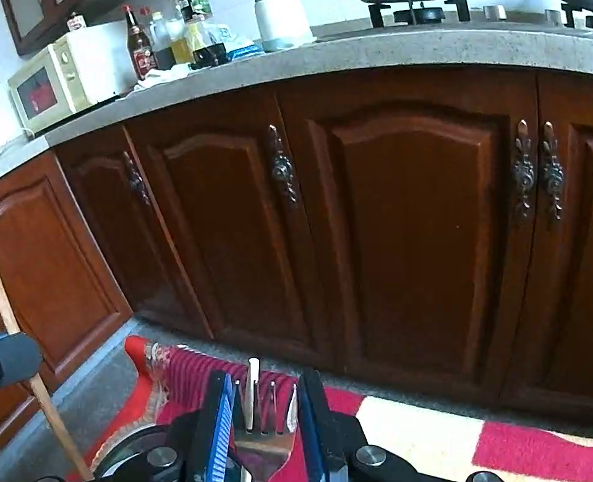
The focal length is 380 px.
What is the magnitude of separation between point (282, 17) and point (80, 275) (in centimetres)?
95.9

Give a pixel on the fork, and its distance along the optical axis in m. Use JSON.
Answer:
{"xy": [263, 436], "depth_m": 0.121}

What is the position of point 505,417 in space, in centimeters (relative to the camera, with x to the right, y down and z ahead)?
(48.4, 37.6, 69.9)

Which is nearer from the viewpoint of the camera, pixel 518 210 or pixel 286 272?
pixel 518 210

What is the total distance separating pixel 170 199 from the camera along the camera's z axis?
2.770 ft

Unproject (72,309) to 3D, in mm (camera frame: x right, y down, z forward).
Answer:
(-717, 204, 1056)

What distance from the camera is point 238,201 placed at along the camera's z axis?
2.488 ft

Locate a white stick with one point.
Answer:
[252, 393]

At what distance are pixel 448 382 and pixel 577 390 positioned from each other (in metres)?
0.304

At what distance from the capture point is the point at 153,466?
0.222 ft

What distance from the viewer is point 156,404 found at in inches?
14.30

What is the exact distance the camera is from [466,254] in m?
0.589

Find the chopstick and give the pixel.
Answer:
(54, 417)

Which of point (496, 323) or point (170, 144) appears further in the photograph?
point (170, 144)

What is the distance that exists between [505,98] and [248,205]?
1.667ft

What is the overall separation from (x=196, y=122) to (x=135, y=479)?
2.311 feet

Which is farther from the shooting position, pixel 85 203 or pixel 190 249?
pixel 85 203

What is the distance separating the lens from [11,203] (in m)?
0.858

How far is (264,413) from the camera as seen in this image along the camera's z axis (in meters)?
0.123

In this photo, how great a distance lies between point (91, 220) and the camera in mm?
1065
